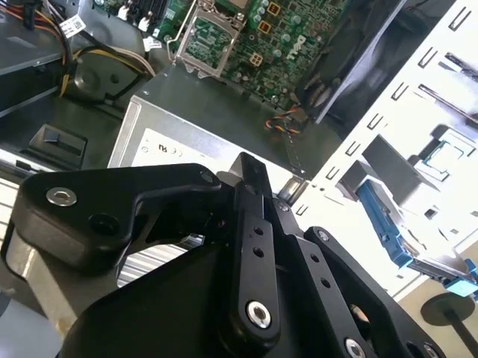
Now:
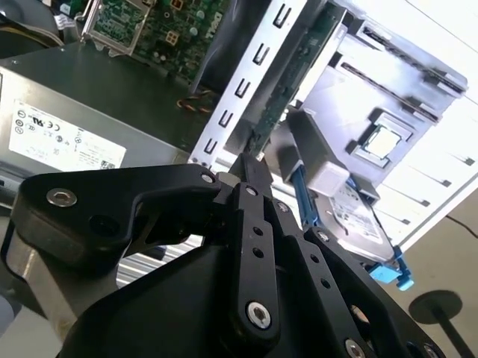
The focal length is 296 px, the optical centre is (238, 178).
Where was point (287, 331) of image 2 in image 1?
on the gripper
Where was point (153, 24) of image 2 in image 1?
[237, 46]
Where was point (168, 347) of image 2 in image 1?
on the gripper
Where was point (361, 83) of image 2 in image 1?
[432, 102]
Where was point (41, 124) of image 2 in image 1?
[165, 151]
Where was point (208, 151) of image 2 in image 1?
[329, 177]
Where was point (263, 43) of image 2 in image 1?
[403, 82]
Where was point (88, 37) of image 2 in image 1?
[179, 60]
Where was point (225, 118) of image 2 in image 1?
[353, 148]
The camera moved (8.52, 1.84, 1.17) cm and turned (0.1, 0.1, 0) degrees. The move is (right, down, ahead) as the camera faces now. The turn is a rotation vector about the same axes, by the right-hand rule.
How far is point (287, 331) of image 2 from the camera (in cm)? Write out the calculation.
Match in image 1: it moves with the camera, so can't triangulate
Estimated depth: about 7.0 cm
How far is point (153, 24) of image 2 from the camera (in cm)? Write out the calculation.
Match in image 1: (237, 46)
Lens distortion: small
With the camera's turn undone = (237, 46) rotated by (-0.1, -0.1, 0) degrees = (236, 47)
Disparity in x = 236 - 153 = 83 px
Pixels from centre = 236 - 238 = -2 px
Depth = (focal length * move right - pixels from centre * move ahead) / disparity = (296 * 8.52 - (-2) * 1.17) / 83 = (2521.92 - (-2.34)) / 83 = 2524.26 / 83 = 30.4 cm
